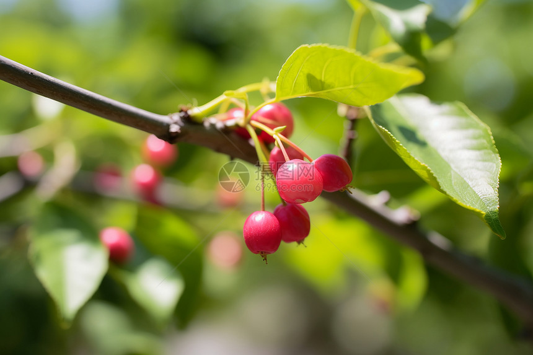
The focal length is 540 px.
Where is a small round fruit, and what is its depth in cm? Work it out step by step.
Pixel: (262, 233)
Opposite edges: (259, 210), (264, 257)
Span in pixels = sqrt((264 - 259)^2 + (257 - 210)^2) = 47 px
Physical span: about 1.2 cm
Depth = focal length * physical span / span in pixels = 540 * 1.2 / 47 = 13.8 cm
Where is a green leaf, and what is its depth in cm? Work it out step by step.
Pixel: (341, 77)
Opposite edges: (279, 72), (422, 80)
Span in pixels = sqrt((422 - 279)^2 + (80 - 72)^2) = 143 px
Physical span: about 3.4 cm
Depth = focal length * physical span / span in pixels = 540 * 3.4 / 143 = 12.8 cm
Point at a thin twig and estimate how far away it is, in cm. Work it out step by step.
Pixel: (349, 133)
Opposite edges: (347, 163), (352, 106)
Span in pixels = sqrt((352 - 347)^2 + (163 - 106)^2) = 57 px
Physical span: about 1.9 cm
Depth = focal length * physical span / span in pixels = 540 * 1.9 / 57 = 18.0 cm
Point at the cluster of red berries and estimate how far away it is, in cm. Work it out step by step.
Pixel: (287, 181)
Opposite edges: (287, 109), (287, 241)
Span in pixels = 241 - 109 = 132 px
Physical span: about 3.3 cm
Depth = focal length * physical span / span in pixels = 540 * 3.3 / 132 = 13.5 cm
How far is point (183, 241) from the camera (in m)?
0.217
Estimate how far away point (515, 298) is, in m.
0.189
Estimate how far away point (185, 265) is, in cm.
21.2
